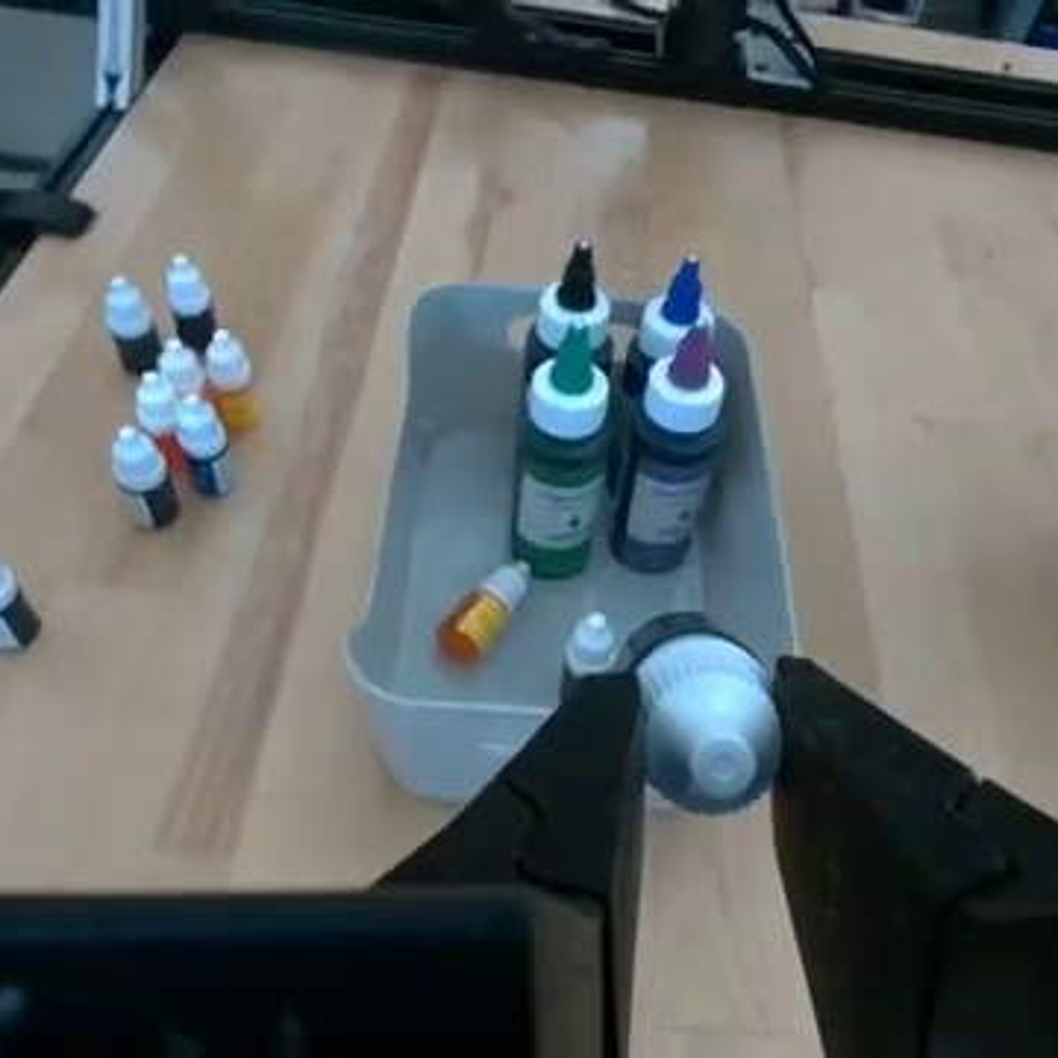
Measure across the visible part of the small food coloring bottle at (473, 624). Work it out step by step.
Actual size ≈ 4.8 cm
Endpoints: (447, 659), (520, 563)
Size in pixels = √((520 - 447)² + (659 - 563)²) = 121 px
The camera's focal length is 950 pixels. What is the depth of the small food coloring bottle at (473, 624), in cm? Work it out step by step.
Distance = focal length · actual size / size in pixels = 950 · 4.8 / 121 = 37.7 cm
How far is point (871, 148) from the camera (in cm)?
67.1
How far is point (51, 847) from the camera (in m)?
0.306
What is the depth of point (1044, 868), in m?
0.060
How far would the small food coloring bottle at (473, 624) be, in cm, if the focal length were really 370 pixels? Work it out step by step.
Distance = focal length · actual size / size in pixels = 370 · 4.8 / 121 = 14.7 cm
